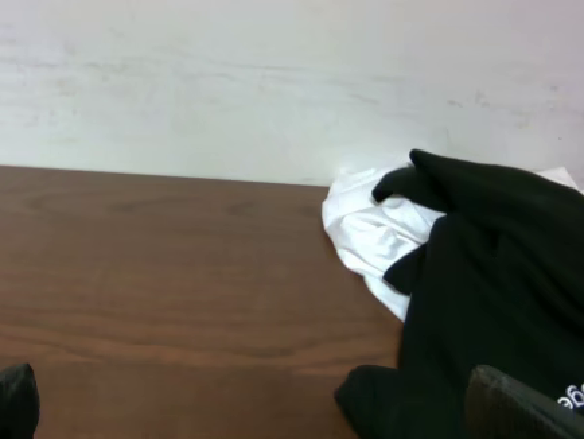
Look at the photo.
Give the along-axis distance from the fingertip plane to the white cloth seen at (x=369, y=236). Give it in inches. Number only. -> 13.6
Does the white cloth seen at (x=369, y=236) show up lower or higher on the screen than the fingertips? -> higher
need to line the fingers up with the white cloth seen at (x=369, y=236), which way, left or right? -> right
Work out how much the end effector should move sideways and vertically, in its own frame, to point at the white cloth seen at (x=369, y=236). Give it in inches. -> right by 4.8, down by 4.5
